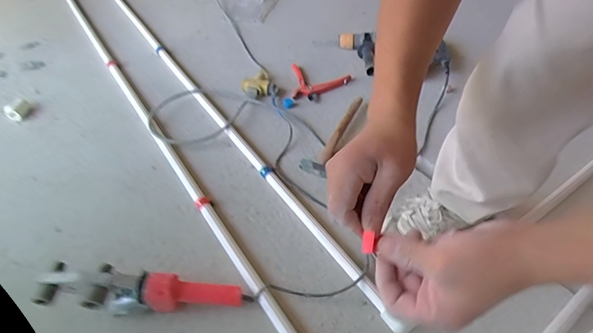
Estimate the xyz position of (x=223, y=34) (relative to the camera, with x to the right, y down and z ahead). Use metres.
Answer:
(-0.269, -0.485, 1.320)

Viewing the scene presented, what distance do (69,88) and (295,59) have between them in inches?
28.31

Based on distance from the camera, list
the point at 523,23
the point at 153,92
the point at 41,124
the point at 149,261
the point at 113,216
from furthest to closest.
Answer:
the point at 153,92, the point at 41,124, the point at 113,216, the point at 149,261, the point at 523,23

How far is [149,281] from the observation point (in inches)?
24.76

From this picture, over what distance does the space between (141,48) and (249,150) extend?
0.671 meters

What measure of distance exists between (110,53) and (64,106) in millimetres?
263

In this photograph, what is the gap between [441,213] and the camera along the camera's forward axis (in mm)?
688

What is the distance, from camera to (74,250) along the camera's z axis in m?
0.741

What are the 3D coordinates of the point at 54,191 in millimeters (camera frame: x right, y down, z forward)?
(-581, 61, 865)

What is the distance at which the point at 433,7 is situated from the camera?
37.6cm

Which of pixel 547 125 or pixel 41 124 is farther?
pixel 41 124

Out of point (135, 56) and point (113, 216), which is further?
point (135, 56)

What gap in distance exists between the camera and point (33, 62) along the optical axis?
1231 mm

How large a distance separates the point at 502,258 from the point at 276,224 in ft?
1.845

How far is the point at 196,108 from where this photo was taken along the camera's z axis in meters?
1.071

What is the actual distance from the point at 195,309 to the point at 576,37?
68.0cm

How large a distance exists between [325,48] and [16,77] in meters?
1.027

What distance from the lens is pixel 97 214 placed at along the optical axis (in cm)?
82.8

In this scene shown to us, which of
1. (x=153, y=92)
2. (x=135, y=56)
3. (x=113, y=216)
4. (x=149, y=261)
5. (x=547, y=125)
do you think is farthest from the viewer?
(x=135, y=56)

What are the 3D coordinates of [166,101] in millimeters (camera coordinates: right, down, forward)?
(-372, -185, 1031)

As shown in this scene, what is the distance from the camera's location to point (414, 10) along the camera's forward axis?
36.7cm

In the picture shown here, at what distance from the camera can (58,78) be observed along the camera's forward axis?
114.4 cm

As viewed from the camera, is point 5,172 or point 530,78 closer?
point 530,78
